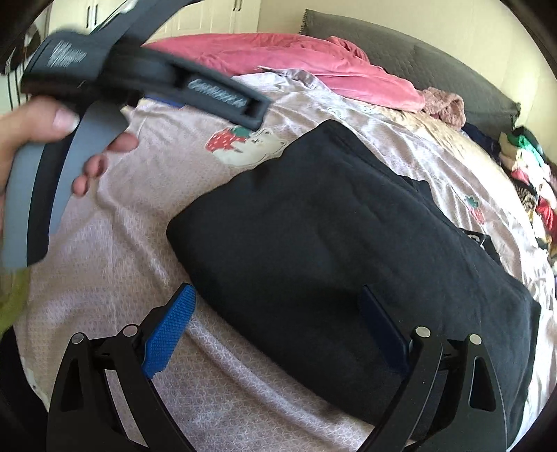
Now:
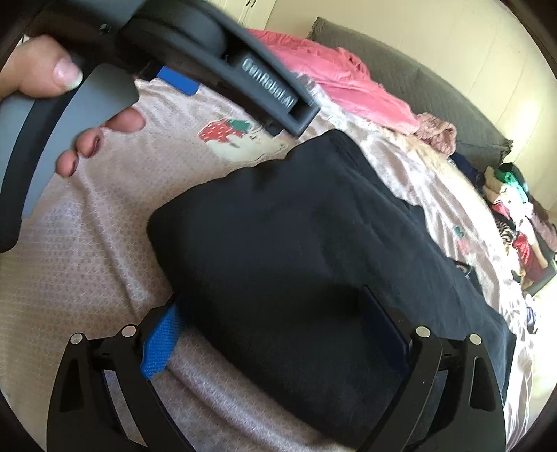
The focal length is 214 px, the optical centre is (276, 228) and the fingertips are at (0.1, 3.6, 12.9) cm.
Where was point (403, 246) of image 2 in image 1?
[401, 221]
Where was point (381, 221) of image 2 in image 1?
[377, 200]
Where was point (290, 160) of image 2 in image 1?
[286, 157]
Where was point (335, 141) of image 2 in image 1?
[329, 131]
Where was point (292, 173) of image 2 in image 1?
[287, 169]
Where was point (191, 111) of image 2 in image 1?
[196, 126]
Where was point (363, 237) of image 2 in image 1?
[358, 216]
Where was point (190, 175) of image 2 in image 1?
[201, 183]
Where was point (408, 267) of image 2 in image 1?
[408, 241]
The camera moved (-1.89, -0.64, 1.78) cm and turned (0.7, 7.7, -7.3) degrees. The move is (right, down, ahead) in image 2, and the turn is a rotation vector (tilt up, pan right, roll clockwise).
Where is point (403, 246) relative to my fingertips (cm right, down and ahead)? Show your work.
Match in image 1: (401, 221)
Lens distortion: noticeable, but triangulation still works here
Corrected for the turn = (401, 221) rotated by (-0.7, -7.7, 7.3) degrees = (365, 237)
Shift in x = 365 − 403 = -38 px
Pixels from centre = 365 − 276 = 89 px
Depth = (focal length × move right − pixels from centre × move ahead) ÷ shift = (214 × (-1.89) − 89 × 1.78) ÷ (-38) = (-404.46 − 158.42) ÷ (-38) = -562.88 ÷ (-38) = 14.8 cm
Right of the camera ≈ 10.0 cm
Down from the camera ≈ 1.4 cm
Offset = (right, down, depth) − fingertips = (10.0, 1.4, 14.8) − (0.1, 3.6, 12.9) = (9.9, -2.2, 1.9) cm
Between the fingers? no
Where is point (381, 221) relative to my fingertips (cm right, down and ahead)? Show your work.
Match in image 1: (377, 200)
Lens distortion: small
Corrected for the turn = (377, 200) rotated by (-0.7, -7.7, 7.3) degrees = (346, 215)
Shift in x = 346 − 381 = -35 px
Pixels from centre = 346 − 276 = 70 px
Depth = (focal length × move right − pixels from centre × move ahead) ÷ shift = (214 × (-1.89) − 70 × 1.78) ÷ (-35) = (-404.46 − 124.6) ÷ (-35) = -529.06 ÷ (-35) = 15.1 cm
Right of the camera ≈ 8.1 cm
Down from the camera ≈ -0.6 cm
Offset = (right, down, depth) − fingertips = (8.1, -0.6, 15.1) − (0.1, 3.6, 12.9) = (8.0, -4.2, 2.2) cm
Between the fingers? no
